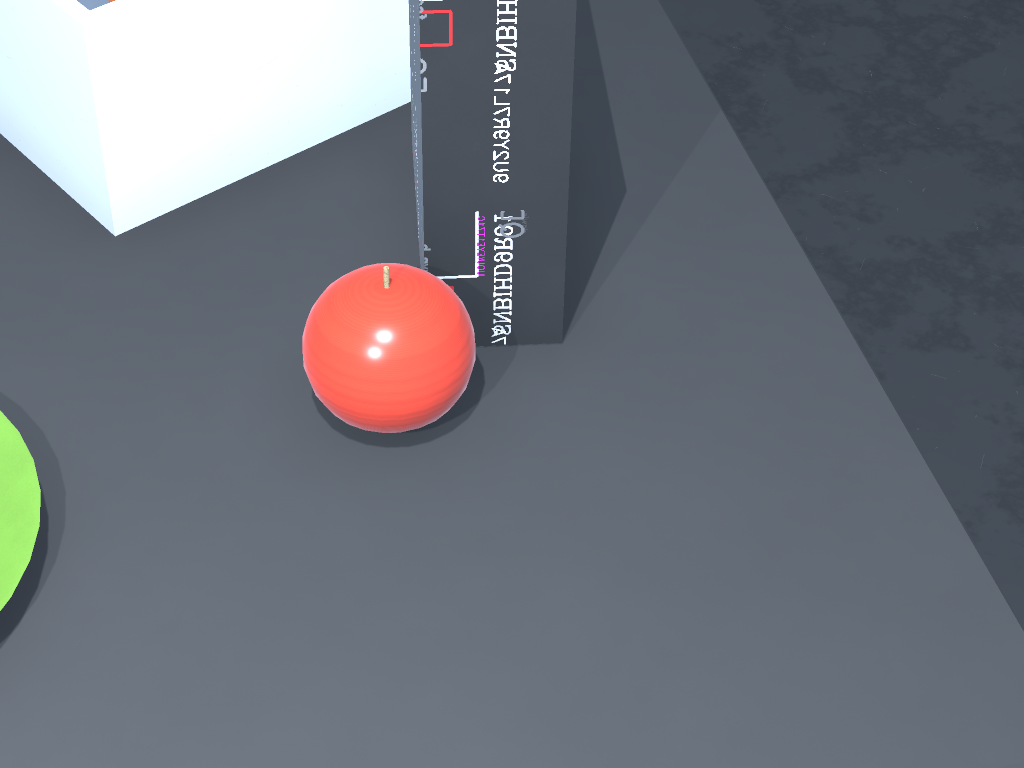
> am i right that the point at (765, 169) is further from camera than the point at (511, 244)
Yes.
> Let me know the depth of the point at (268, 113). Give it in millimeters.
993 millimetres.
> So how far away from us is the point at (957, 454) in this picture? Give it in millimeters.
2077 millimetres.
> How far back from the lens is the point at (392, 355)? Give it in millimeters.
822 millimetres.
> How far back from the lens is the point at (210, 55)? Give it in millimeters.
947 millimetres.
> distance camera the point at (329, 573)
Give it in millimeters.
808 millimetres.
